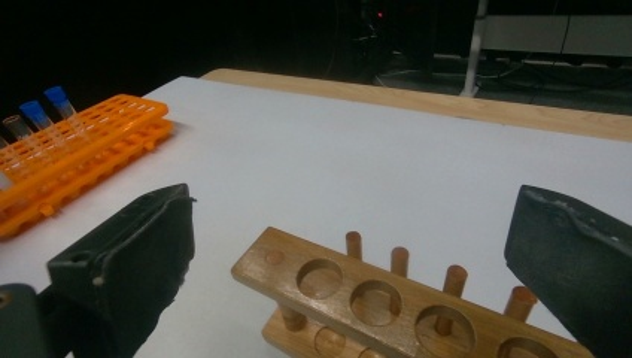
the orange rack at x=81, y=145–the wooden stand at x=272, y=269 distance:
35.4 cm
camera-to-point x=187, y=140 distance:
45.9 cm
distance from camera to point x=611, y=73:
165.1 cm
